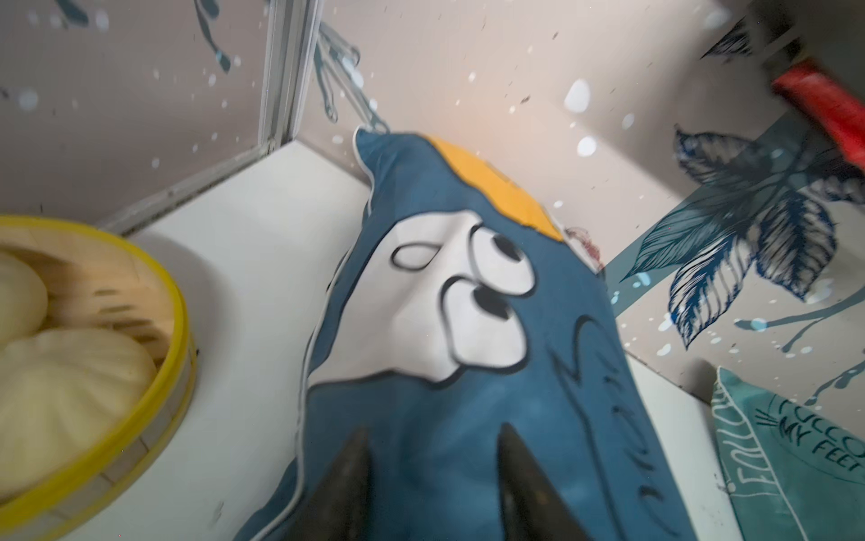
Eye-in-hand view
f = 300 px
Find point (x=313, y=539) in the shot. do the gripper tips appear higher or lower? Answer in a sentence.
In the shot, the gripper tips appear higher than point (x=313, y=539).
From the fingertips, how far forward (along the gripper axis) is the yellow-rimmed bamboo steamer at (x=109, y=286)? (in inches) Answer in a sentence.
The remaining forward travel before the fingers are even with the yellow-rimmed bamboo steamer at (x=109, y=286) is 4.8 inches.
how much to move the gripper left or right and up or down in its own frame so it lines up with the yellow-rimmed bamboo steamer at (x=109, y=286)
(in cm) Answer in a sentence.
To center the yellow-rimmed bamboo steamer at (x=109, y=286) on the tool axis, the gripper moves 22.7 centimeters to the left and 2.1 centimeters down.
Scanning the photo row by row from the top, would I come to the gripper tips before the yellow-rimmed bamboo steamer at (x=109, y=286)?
No.
